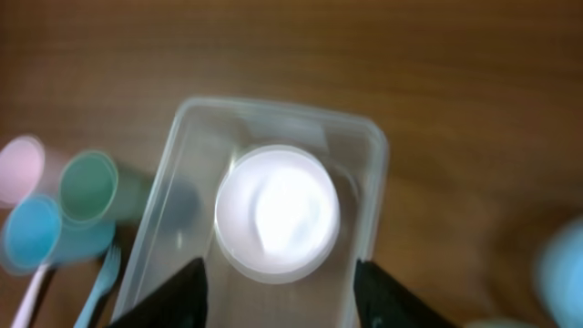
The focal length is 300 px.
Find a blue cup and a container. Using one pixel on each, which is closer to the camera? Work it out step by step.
Blue cup: at (39, 240), depth ≈ 32.8 cm
Container: at (221, 127), depth ≈ 29.5 cm
Compare the depths: 29.5 < 32.8
Answer: container
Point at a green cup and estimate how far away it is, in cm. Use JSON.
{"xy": [104, 188], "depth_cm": 33.6}
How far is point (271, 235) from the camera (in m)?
0.298
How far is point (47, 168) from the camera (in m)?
0.437
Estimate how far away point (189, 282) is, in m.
0.075
